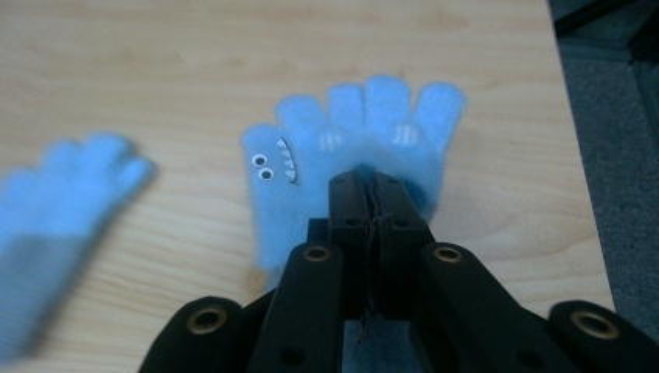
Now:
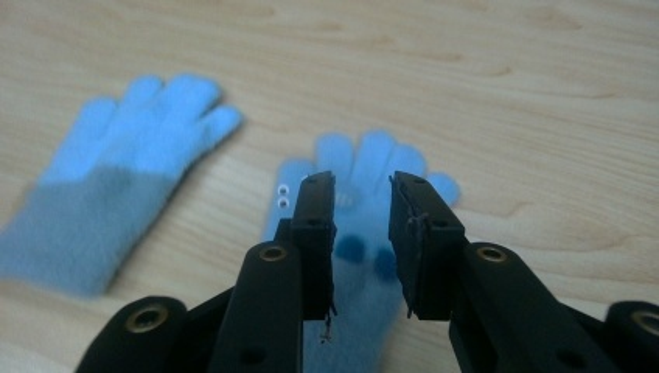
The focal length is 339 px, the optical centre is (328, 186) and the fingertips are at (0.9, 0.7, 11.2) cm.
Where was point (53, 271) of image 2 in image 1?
out of view
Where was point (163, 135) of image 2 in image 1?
[77, 195]
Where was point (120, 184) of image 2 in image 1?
[36, 249]
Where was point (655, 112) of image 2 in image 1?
[538, 93]
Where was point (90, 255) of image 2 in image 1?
[5, 324]
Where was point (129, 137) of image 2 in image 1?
[45, 202]
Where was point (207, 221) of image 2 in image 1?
[126, 270]
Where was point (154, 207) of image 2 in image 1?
[70, 266]
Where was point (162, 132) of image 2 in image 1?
[76, 193]
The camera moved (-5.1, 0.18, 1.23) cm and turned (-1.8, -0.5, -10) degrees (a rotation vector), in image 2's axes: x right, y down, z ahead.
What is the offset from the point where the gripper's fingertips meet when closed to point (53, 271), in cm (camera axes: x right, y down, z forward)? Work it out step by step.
Same point in image 1: out of view, so can't triangulate
Depth by eye ≈ 13.8 cm
Right of the camera = (x − centre x) × depth ÷ focal length = (53 − 328) × 13.8 ÷ 339 = -11.2 cm
Down from the camera = (y − centre y) × depth ÷ focal length = (271 − 186) × 13.8 ÷ 339 = 3.5 cm
Offset = (right, down, depth) − fingertips = (-11.2, 3.5, 13.8) − (0.9, 0.7, 11.2) = (-12.1, 2.8, 2.6) cm
Between the fingers? no
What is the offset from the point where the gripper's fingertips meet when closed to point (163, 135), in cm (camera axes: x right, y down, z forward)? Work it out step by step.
Same point in image 1: (77, 195)
Lens distortion: small
Without the rotation = (77, 195) rotated by (1.8, 0.5, 10) degrees = (84, 141)
Parallax in x = 84 − 163 = -79 px
Pixels from centre = 84 − 328 = -244 px
Depth = (focal length × move right − pixels from centre × move ahead) ÷ parallax = (339 × (-5.1) − (-244) × 1.23) ÷ (-79) = (-1728.9 − (-300.12)) ÷ (-79) = -1428.78 ÷ (-79) = 18.1 cm
Right of the camera = (x − centre x) × depth ÷ focal length = (163 − 328) × 18.1 ÷ 339 = -8.8 cm
Down from the camera = (y − centre y) × depth ÷ focal length = (135 − 186) × 18.1 ÷ 339 = -2.7 cm
Offset = (right, down, depth) − fingertips = (-8.8, -2.7, 18.1) − (0.9, 0.7, 11.2) = (-9.7, -3.4, 6.9) cm
Between the fingers? no
